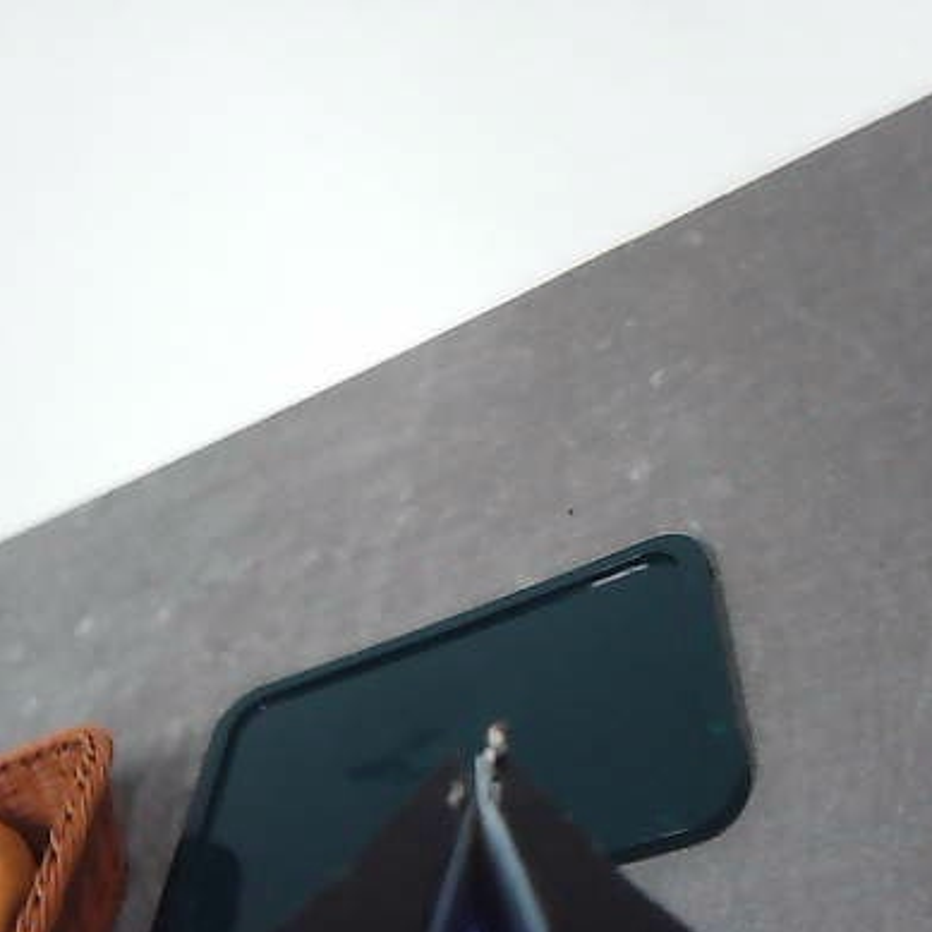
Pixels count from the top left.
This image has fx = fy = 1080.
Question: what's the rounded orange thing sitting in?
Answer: the woven basket

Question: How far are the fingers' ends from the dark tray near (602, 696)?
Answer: 32.6 cm

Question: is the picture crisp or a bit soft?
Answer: a bit soft and blurry

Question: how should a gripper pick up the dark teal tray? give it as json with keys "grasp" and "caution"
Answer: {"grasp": "pinch the raised rim along one side", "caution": "keep it level and don't bump the things beside it"}

